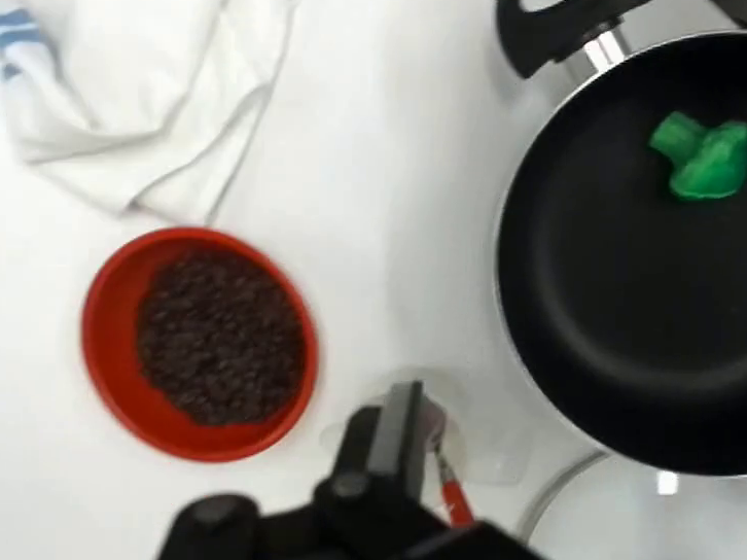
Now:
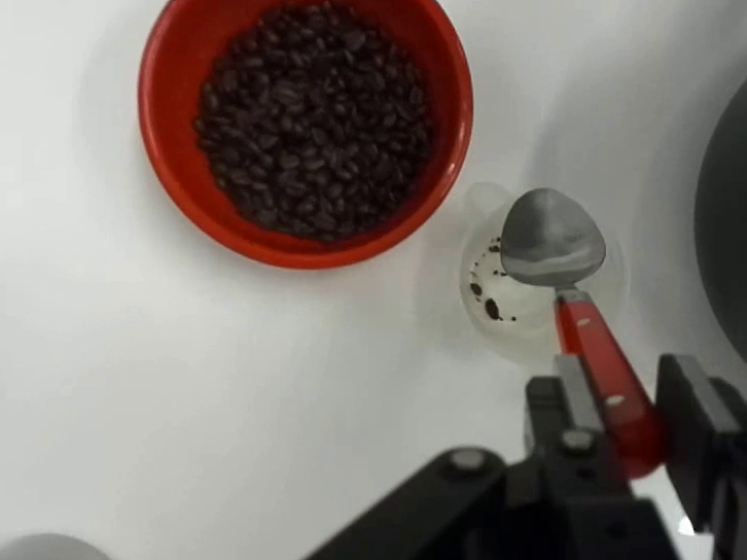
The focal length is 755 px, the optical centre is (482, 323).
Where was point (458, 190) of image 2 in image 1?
[336, 350]
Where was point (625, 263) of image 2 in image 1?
[486, 350]
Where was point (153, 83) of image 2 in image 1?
[96, 375]
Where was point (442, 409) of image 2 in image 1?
hidden
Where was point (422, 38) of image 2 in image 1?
[259, 263]
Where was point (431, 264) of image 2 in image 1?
[344, 400]
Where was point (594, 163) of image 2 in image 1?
[433, 284]
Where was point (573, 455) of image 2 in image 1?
on the gripper
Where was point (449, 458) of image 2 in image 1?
on the gripper
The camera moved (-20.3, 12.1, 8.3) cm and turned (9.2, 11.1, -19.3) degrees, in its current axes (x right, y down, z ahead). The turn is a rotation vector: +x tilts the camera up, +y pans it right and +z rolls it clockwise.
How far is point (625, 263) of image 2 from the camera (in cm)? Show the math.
Same point in image 1: (486, 350)
Lens distortion: small
Without the rotation = (486, 350) rotated by (-9.2, -11.1, 19.3) degrees = (309, 448)
Parallax in x = 309 - 625 = -316 px
Pixels from centre = 309 - 482 = -173 px
Depth = (focal length × move right - pixels from centre × move ahead) / parallax = (755 × (-20.3) - (-173) × 8.3) / (-316) = (-15326.5 - (-1435.9)) / (-316) = -13890.6 / (-316) = 44.0 cm
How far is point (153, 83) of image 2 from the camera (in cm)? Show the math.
Same point in image 1: (96, 375)
Lens distortion: small
Without the rotation = (96, 375) rotated by (-9.2, -11.1, 19.3) degrees = (-131, 334)
Parallax in x = -131 - 153 = -284 px
Pixels from centre = -131 - 482 = -613 px
Depth = (focal length × move right - pixels from centre × move ahead) / parallax = (755 × (-20.3) - (-613) × 8.3) / (-284) = (-15326.5 - (-5087.9)) / (-284) = -10238.6 / (-284) = 36.1 cm
